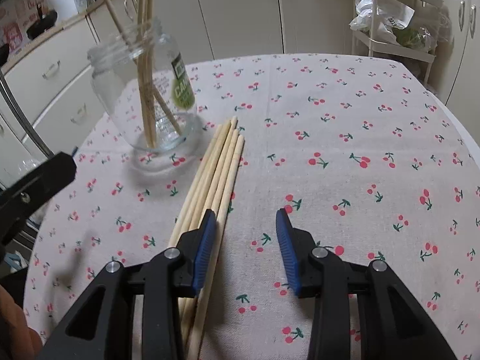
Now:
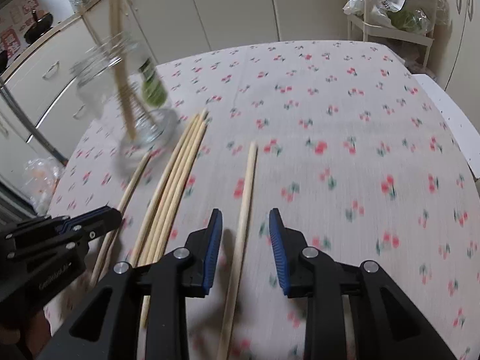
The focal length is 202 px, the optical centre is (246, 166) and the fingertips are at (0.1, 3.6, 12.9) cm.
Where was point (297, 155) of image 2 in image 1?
[342, 169]
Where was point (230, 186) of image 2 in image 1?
[277, 200]
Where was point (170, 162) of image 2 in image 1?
[200, 173]
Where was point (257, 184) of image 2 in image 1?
[306, 199]
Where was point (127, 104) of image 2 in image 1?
[151, 103]
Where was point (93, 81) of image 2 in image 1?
[111, 71]
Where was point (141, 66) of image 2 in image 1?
[172, 61]
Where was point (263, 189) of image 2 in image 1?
[312, 203]
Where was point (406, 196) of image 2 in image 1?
[438, 207]
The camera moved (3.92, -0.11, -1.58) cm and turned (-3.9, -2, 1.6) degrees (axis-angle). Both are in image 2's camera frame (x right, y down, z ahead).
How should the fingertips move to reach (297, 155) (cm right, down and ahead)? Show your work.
Match in image 1: (342, 169)
Lens distortion: too large to triangulate
Estimated depth ≈ 15.7 cm
Right of the camera = (x − centre x) × depth / focal length = (297 − 246) × 15.7 / 202 = 4.0 cm
Down from the camera = (y − centre y) × depth / focal length = (155 − 166) × 15.7 / 202 = -0.9 cm
Offset = (right, down, depth) − fingertips = (4.0, -0.9, 15.7) − (0.1, 3.6, 12.9) = (3.9, -4.5, 2.8) cm
Between the fingers? no
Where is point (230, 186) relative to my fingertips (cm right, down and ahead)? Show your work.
Match in image 1: (277, 200)
Lens distortion: small
Without the rotation = (277, 200) rotated by (3.9, 2, -1.6) degrees = (285, 185)
Disparity in x = 285 − 230 = 55 px
Pixels from centre = 285 − 246 = 39 px
Depth = (focal length × move right − pixels from centre × move ahead) / disparity = (202 × 3.92 − 39 × (-1.58)) / 55 = (791.84 − (-61.62)) / 55 = 853.46 / 55 = 15.5 cm
Right of the camera = (x − centre x) × depth / focal length = (230 − 246) × 15.5 / 202 = -1.2 cm
Down from the camera = (y − centre y) × depth / focal length = (186 − 166) × 15.5 / 202 = 1.5 cm
Offset = (right, down, depth) − fingertips = (-1.2, 1.5, 15.5) − (0.1, 3.6, 12.9) = (-1.3, -2.1, 2.6) cm
Between the fingers? no
